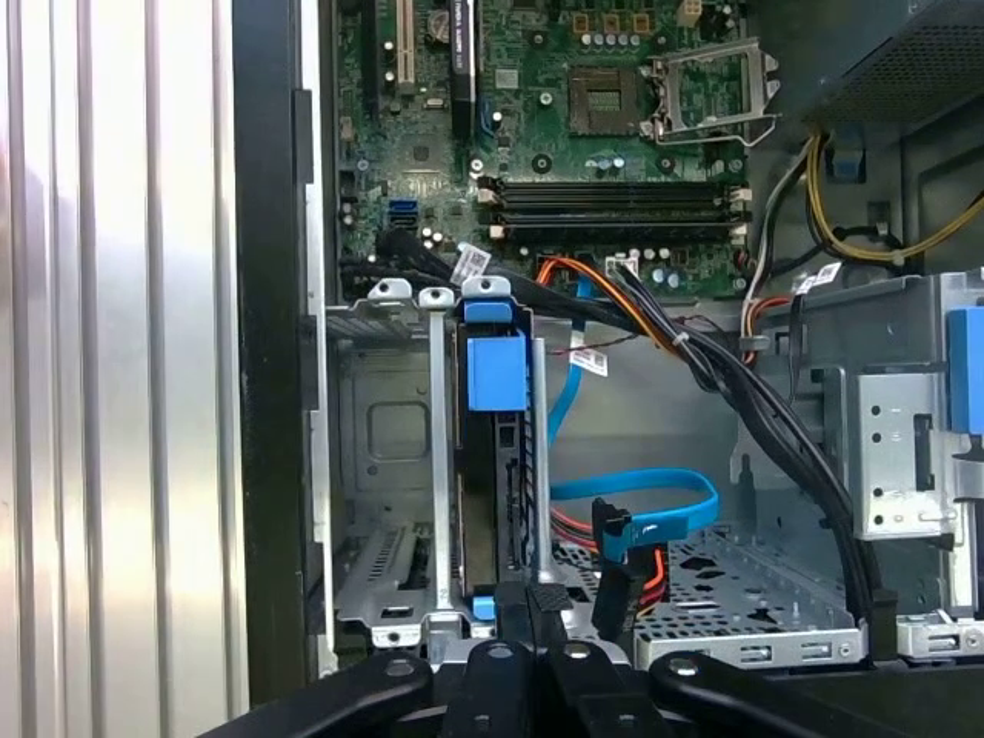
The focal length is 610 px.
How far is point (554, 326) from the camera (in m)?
0.339
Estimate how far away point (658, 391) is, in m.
0.383
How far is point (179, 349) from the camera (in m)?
0.365
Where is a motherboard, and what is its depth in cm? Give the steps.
Pixel: (531, 131)
Endpoints: (340, 148), (744, 148)
Apparent size = 744 - 340 = 404 px
True size ~ 24.1 cm
Distance = focal length * true size / apparent size = 610 * 24.1 / 404 = 36.4 cm
